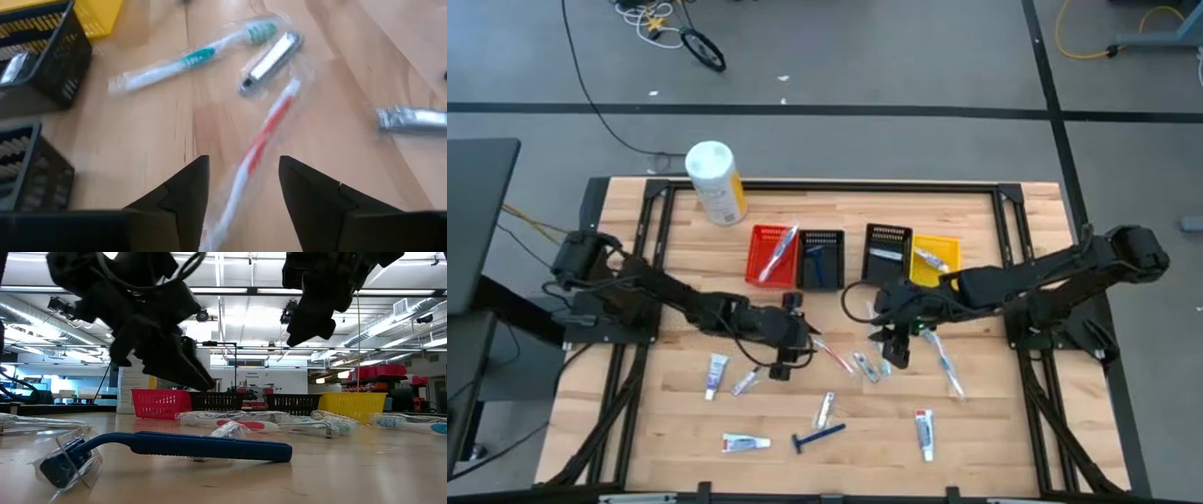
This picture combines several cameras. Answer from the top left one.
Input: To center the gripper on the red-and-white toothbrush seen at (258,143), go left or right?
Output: right
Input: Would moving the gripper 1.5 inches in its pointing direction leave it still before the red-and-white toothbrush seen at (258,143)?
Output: yes
